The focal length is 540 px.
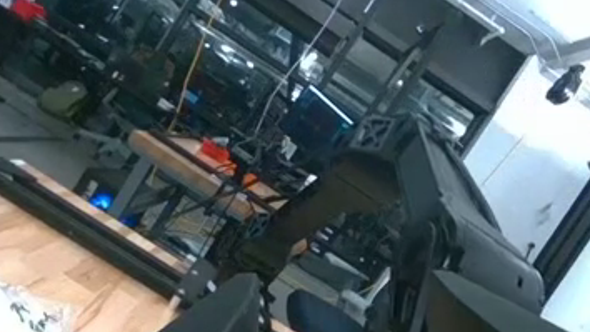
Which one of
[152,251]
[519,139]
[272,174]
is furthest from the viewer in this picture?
[519,139]

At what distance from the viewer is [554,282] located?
28.97 inches

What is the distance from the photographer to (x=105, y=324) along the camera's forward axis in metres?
0.573

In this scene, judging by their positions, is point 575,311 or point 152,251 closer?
point 152,251

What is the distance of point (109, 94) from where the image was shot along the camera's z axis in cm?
421.8

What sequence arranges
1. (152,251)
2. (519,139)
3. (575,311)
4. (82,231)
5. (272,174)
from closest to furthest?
(82,231)
(152,251)
(272,174)
(575,311)
(519,139)

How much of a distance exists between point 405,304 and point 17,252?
50.0 centimetres

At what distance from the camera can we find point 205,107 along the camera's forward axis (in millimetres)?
4234

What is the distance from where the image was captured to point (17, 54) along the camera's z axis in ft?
13.680

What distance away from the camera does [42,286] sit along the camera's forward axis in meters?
0.570

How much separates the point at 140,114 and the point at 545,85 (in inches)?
130.28

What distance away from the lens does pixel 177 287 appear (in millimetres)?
739

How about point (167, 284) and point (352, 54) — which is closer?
point (167, 284)

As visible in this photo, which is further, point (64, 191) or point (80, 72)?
point (80, 72)

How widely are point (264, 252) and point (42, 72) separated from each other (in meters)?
4.063

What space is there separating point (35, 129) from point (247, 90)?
5.360 ft

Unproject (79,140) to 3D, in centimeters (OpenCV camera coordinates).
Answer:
(-167.9, -19.1, 422.8)

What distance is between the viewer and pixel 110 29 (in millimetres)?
4215

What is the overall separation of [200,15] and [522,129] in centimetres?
277.6

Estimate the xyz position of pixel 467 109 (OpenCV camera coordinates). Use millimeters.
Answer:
(1460, -476, 4591)

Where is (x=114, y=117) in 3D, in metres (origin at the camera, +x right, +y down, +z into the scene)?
(-1.405, -0.371, 4.237)

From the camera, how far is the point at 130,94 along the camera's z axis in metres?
4.195

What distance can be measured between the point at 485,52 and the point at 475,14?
0.345 m
